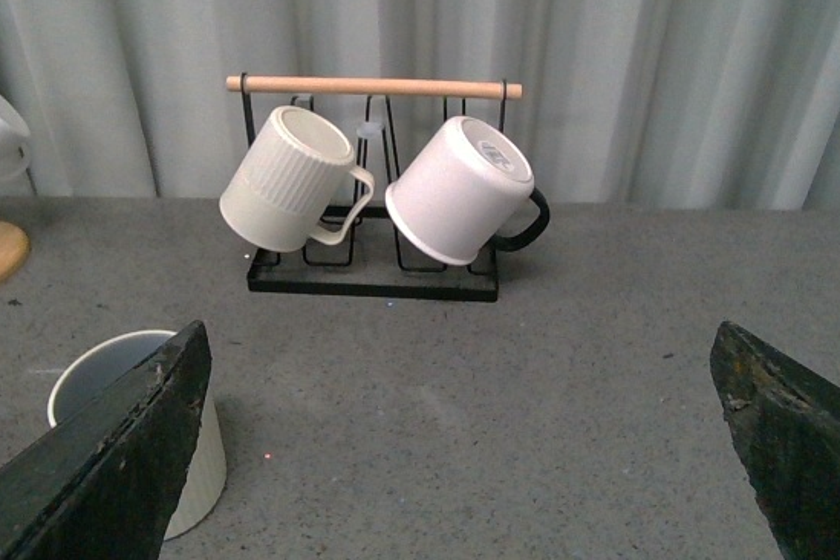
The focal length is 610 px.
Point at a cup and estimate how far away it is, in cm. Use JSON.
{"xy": [470, 178], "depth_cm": 44.7}
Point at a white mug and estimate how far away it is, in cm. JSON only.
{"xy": [291, 173], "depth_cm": 46.4}
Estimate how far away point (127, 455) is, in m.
0.074
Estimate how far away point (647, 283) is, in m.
0.565
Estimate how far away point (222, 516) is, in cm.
36.6
